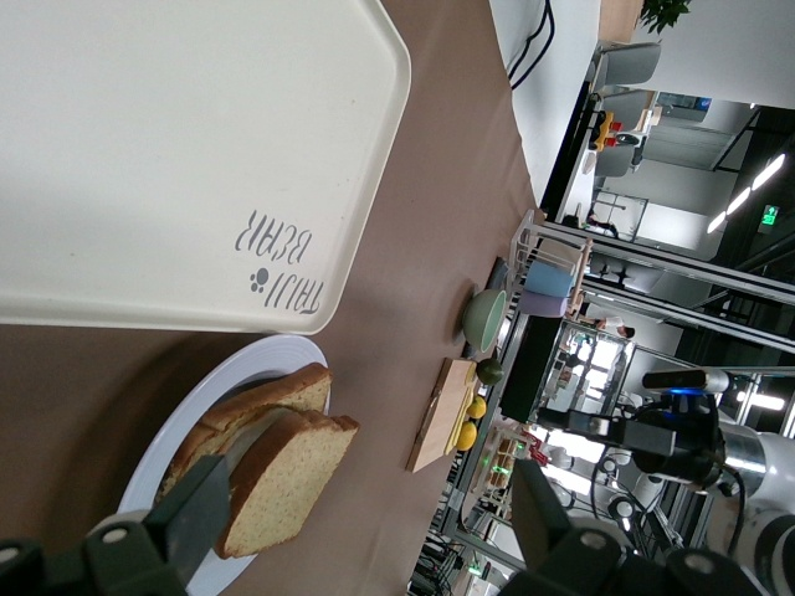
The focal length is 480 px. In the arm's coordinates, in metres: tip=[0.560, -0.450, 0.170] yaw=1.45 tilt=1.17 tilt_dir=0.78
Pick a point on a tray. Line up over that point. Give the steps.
Tray: at (194, 148)
Where the gripper would land: (52, 326)
Offset right in the picture ≈ 0.106 m
Offset up in the picture ≈ 0.049 m
Picture right, in the arm's axes = (cos(yaw), sin(yaw)) = (cos(1.45), sin(1.45)) = (0.121, 0.993)
Picture up, in the arm's axes = (-sin(yaw), cos(yaw)) = (-0.993, 0.121)
Move = offset right × picture right + offset up × picture up = 0.106 × (0.121, 0.993) + 0.049 × (-0.993, 0.121) = (-0.036, 0.111) m
Target = tip + move = (0.560, -0.450) + (-0.036, 0.111) = (0.524, -0.339) m
Length of the move = √((-0.036)² + 0.111²) = 0.117 m
Lined up before the move (within 0.02 m)? 0.117 ≥ 0.02, so no
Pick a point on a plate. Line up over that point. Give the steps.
Plate: at (275, 356)
Where the gripper would land: (52, 326)
Offset right in the picture ≈ 0.102 m
Offset up in the picture ≈ -0.102 m
Picture right, in the arm's axes = (cos(yaw), sin(yaw)) = (cos(1.45), sin(1.45)) = (0.121, 0.993)
Picture up, in the arm's axes = (-sin(yaw), cos(yaw)) = (-0.993, 0.121)
Move = offset right × picture right + offset up × picture up = 0.102 × (0.121, 0.993) + (-0.102) × (-0.993, 0.121) = (0.114, 0.089) m
Target = tip + move = (0.560, -0.450) + (0.114, 0.089) = (0.674, -0.361) m
Length of the move = √(0.114² + 0.089²) = 0.145 m
Lined up before the move (within 0.02 m)? 0.145 ≥ 0.02, so no
